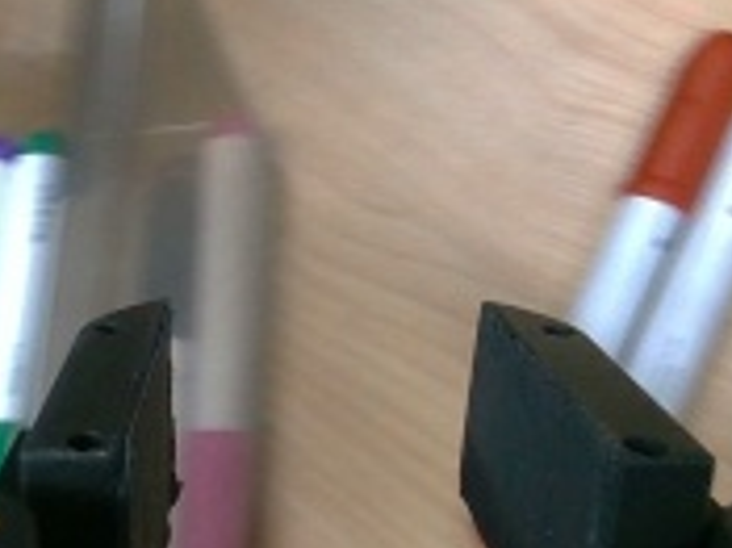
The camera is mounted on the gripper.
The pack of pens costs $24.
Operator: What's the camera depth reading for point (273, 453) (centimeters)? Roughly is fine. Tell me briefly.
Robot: Point (273, 453) appears at a camera distance of 24 cm.
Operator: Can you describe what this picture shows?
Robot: Two black gripper fingers are over a wood-grain surface, with white-bodied markers on the right and more markers in or under clear plastic on the left.
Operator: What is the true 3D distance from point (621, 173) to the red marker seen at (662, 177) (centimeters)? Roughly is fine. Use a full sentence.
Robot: As the crow flies, point (621, 173) to the red marker seen at (662, 177) is 2 cm.
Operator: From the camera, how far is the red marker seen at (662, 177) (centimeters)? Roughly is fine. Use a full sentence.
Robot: The distance between the camera and the red marker seen at (662, 177) comes out to 23 cm.
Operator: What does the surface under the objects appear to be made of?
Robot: It looks like wood or a wood-grain laminate.
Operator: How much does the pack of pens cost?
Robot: $24
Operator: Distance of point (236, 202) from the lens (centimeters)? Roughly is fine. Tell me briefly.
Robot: The z-distance from the camera to point (236, 202) is 25 cm.
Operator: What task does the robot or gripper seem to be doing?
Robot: Probably picking up or sorting markers.
